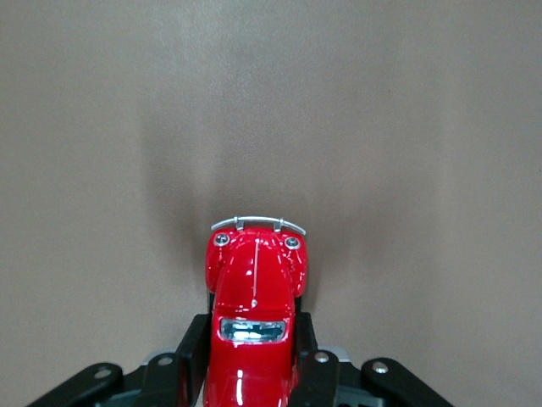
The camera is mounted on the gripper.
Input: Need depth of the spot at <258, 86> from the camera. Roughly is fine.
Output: The depth is 150 millimetres.
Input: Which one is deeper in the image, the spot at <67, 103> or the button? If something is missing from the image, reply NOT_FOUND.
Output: NOT_FOUND
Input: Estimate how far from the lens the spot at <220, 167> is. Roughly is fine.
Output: The spot at <220, 167> sits about 155 millimetres away.
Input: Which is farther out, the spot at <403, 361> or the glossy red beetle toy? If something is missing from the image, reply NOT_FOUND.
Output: I think the spot at <403, 361>.
